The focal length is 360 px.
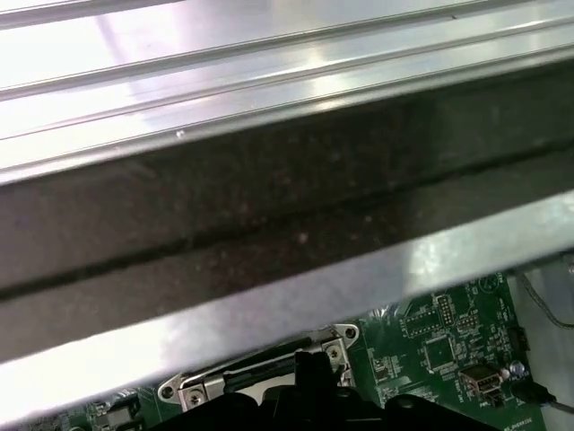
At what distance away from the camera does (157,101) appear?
7.63 inches

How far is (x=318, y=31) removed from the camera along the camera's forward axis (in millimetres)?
208

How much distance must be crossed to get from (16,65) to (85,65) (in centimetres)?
3.3

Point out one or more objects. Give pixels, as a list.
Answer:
- case wall (269, 224)

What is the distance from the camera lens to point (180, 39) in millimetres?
197

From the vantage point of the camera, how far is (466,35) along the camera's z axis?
21.9cm

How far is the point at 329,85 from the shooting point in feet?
0.678

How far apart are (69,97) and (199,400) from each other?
169 millimetres

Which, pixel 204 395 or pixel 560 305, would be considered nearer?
pixel 204 395

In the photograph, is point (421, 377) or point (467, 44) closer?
point (421, 377)

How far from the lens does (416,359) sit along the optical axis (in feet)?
0.618

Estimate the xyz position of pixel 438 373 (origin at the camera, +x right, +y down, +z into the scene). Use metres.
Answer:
(0.081, 0.083, 0.190)

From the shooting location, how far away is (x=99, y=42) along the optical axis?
0.190 m

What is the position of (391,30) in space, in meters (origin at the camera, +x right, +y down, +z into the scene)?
(0.063, -0.115, 0.214)

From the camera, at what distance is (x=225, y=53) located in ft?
0.658

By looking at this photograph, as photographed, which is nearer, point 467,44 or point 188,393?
point 188,393

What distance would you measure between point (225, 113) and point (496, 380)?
0.201 metres

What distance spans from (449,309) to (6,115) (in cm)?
25.5
